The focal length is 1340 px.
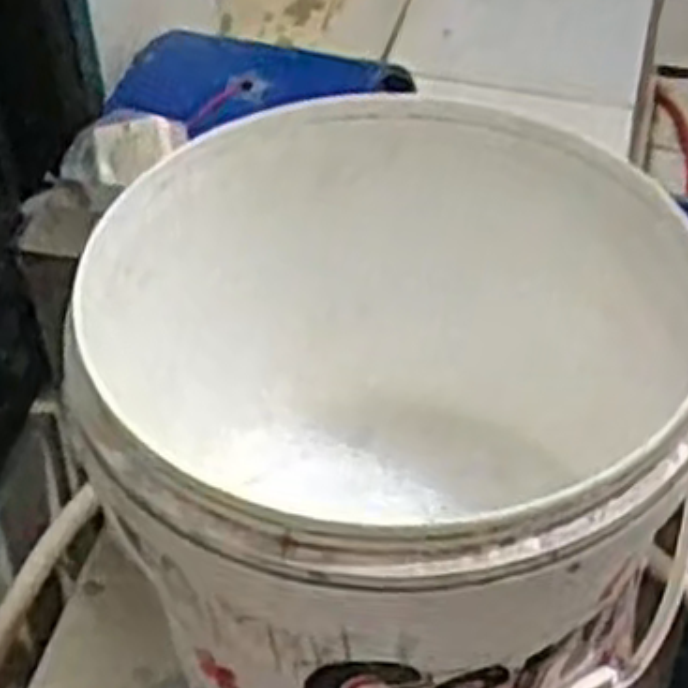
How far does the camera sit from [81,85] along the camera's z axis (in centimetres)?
102.1

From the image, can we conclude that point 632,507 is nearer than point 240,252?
Yes

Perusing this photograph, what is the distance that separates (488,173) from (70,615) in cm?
38.9

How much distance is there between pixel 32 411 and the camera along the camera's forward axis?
1.012 m

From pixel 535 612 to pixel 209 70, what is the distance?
0.555 metres

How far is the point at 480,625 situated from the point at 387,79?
57.7cm

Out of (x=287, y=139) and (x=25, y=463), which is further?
(x=25, y=463)

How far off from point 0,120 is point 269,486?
0.366 metres

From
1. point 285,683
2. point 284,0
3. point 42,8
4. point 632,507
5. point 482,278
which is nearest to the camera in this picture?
point 632,507

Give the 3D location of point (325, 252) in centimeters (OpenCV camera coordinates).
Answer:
(-1.1, -5.4, 79.7)

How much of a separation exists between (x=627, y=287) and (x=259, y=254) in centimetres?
23.4

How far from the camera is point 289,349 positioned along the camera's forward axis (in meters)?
0.833

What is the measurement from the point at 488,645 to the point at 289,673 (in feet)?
0.324

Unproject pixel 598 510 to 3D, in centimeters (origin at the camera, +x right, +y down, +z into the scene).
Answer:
(10.7, 7.0, 55.4)

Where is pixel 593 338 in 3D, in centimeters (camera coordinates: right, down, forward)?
(16.1, -0.4, 85.6)

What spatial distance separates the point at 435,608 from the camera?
1.838 ft

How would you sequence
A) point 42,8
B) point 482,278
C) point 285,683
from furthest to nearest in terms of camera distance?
point 42,8, point 482,278, point 285,683

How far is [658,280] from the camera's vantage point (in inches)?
33.00

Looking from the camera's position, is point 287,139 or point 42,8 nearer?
point 287,139

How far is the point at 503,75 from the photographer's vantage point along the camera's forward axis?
7.122 ft

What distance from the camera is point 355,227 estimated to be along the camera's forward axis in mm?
789

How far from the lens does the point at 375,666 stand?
0.613 metres

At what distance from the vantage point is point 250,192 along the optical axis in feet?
2.471
